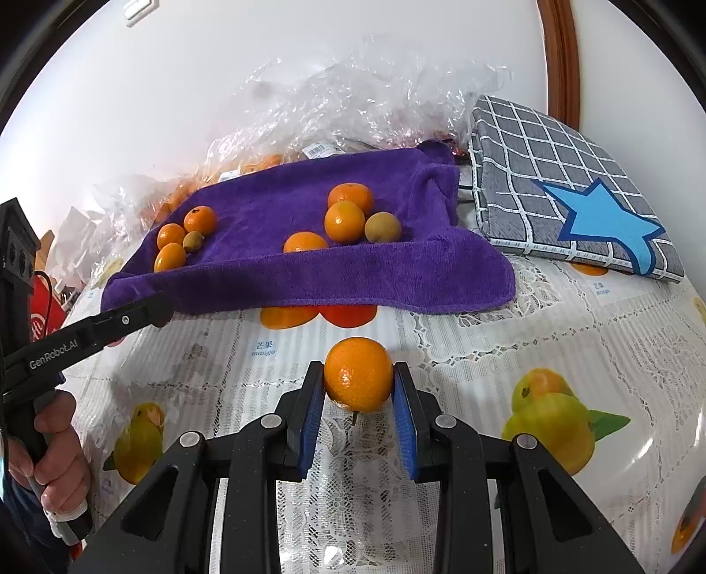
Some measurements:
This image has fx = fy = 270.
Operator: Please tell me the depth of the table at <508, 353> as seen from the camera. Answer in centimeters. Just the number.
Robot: 13.3
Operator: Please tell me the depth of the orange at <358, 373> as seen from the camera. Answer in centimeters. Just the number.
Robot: 10.2
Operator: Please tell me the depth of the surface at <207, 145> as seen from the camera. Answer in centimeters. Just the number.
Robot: 38.7
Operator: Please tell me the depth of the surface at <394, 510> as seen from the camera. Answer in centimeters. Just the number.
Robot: 9.0
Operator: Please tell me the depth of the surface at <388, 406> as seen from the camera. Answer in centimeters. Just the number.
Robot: 12.7
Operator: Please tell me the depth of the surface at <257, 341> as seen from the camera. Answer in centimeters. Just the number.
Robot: 17.1
